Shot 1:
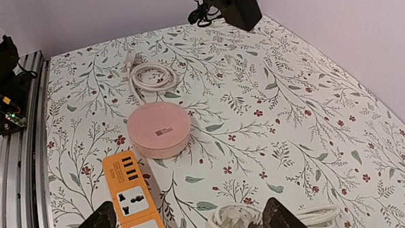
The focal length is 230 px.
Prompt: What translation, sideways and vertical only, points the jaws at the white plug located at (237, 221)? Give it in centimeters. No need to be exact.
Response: 6 centimetres to the right and 15 centimetres down, then it's aligned.

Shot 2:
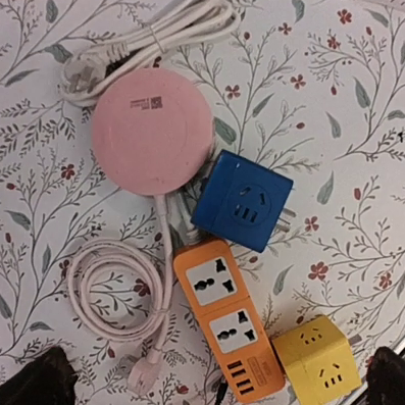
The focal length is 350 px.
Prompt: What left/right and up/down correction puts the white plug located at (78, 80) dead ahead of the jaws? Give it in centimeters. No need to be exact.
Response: Adjust 11 centimetres to the left and 6 centimetres up.

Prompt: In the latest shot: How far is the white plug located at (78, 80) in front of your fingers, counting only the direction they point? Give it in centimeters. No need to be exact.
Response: That'd be 21 centimetres.

